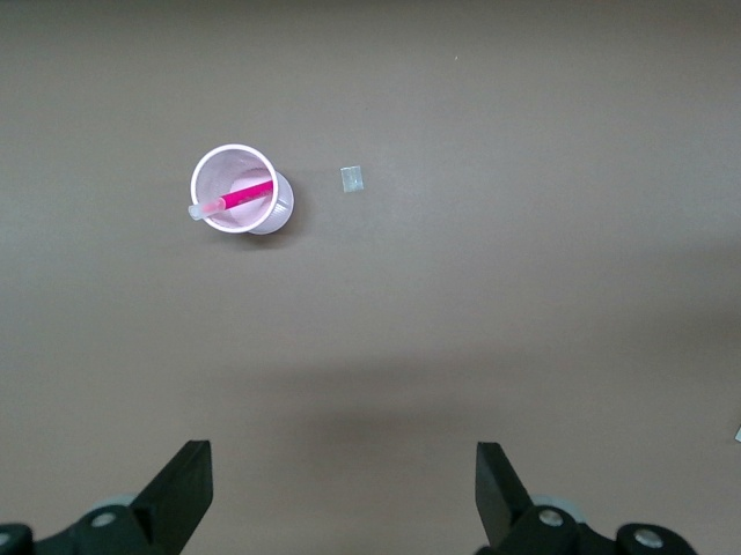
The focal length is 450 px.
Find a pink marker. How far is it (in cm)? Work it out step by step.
Pixel: (206, 208)
Endpoints: (190, 214), (273, 185)
Size in pixels = √((273 − 190)² + (214 − 185)²) = 88 px
Real size ≈ 8.9 cm
Distance = focal length × real size ÷ size in pixels = 450 × 8.9 ÷ 88 = 45.5 cm
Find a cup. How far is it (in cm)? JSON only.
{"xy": [229, 168], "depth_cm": 48.7}
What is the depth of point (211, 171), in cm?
46.9
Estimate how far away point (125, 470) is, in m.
0.564
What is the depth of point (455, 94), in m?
0.530
